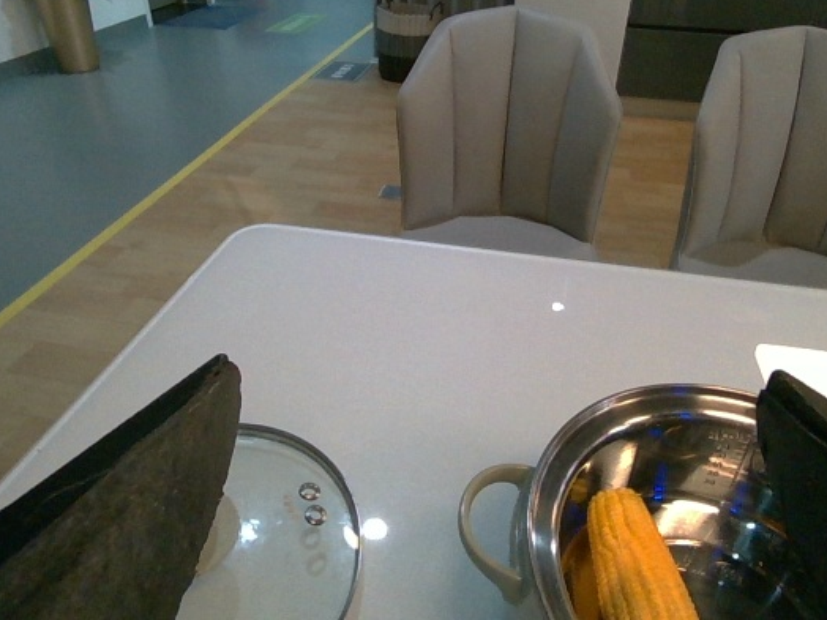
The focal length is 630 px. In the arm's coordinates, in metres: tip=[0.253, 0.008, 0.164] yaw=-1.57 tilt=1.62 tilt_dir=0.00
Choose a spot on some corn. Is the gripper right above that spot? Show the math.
Corn: at (638, 559)
Where the gripper would land: below the picture
Offset right in the picture ≈ 0.104 m
Offset up in the picture ≈ 0.142 m
Picture right, in the arm's axes = (cos(yaw), sin(yaw)) = (cos(-1.57), sin(-1.57)) = (0.001, -1.000)
Picture up, in the arm's axes = (-sin(yaw), cos(yaw)) = (1.000, 0.001)
Move = offset right * picture right + offset up * picture up = 0.104 * (0.001, -1.000) + 0.142 * (1.000, 0.001) = (0.142, -0.104) m
Goal = tip + move = (0.253, 0.008) + (0.142, -0.104) = (0.395, -0.096) m
Length of the move = sqrt(0.142^2 + (-0.104)^2) = 0.176 m
Lined up (within 0.02 m)? 0.176 >= 0.02, so no
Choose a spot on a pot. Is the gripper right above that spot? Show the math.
Pot: at (559, 456)
Where the gripper would land: below the picture
Offset right in the picture ≈ 0.068 m
Offset up in the picture ≈ 0.192 m
Picture right, in the arm's axes = (cos(yaw), sin(yaw)) = (cos(-1.57), sin(-1.57)) = (0.001, -1.000)
Picture up, in the arm's axes = (-sin(yaw), cos(yaw)) = (1.000, 0.001)
Move = offset right * picture right + offset up * picture up = 0.068 * (0.001, -1.000) + 0.192 * (1.000, 0.001) = (0.192, -0.068) m
Goal = tip + move = (0.253, 0.008) + (0.192, -0.068) = (0.445, -0.060) m
Length of the move = sqrt(0.192^2 + (-0.068)^2) = 0.204 m
Lined up (within 0.02 m)? 0.204 >= 0.02, so no
